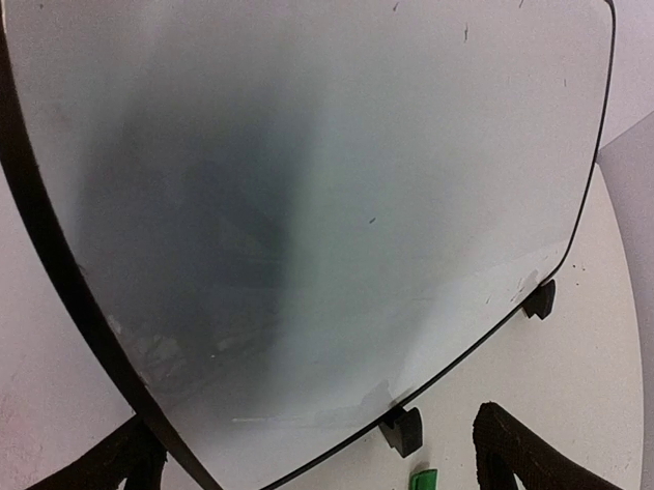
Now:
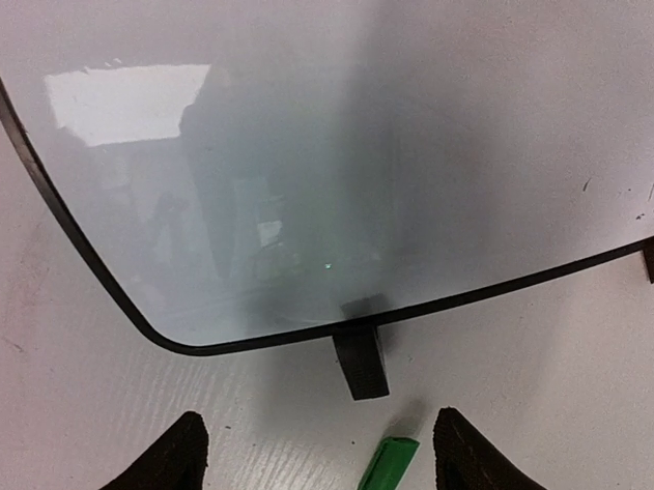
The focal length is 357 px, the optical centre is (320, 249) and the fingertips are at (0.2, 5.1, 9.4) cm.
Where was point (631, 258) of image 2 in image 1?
[518, 314]
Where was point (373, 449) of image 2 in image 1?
[407, 488]
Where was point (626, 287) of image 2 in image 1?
[517, 329]
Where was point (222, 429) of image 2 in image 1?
out of view
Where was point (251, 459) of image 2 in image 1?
out of view
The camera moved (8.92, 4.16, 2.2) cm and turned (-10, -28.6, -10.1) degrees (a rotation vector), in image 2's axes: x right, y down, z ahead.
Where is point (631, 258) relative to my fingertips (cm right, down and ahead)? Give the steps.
In image 1: (518, 314)
Lens distortion: too large to triangulate
Depth ≈ 13.4 cm
Right of the camera ≈ 15.9 cm
Down from the camera ≈ 0.5 cm
Offset = (right, down, depth) − fingertips = (15.9, 0.5, 13.4) − (0.2, 5.1, 9.4) = (15.7, -4.6, 4.0) cm
Between the fingers? no
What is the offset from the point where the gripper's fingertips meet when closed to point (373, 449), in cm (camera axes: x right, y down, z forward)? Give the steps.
In image 1: (407, 488)
Lens distortion: noticeable, but triangulation still works here
Corrected for the turn = (407, 488) rotated by (10, 28.6, 10.1) degrees = (566, 480)
Disparity in x = 566 − 373 = 193 px
Pixels from centre = 566 − 320 = 246 px
Depth = (focal length × move right − pixels from centre × move ahead) ÷ disparity = (357 × 8.92 − 246 × 2.2) ÷ 193 = (3184.44 − 541.2) ÷ 193 = 2643.24 ÷ 193 = 13.7 cm
Right of the camera ≈ 2.3 cm
Down from the camera ≈ 8.7 cm
Offset = (right, down, depth) − fingertips = (2.3, 8.7, 13.7) − (0.2, 5.1, 9.4) = (2.1, 3.6, 4.3) cm
Between the fingers? no
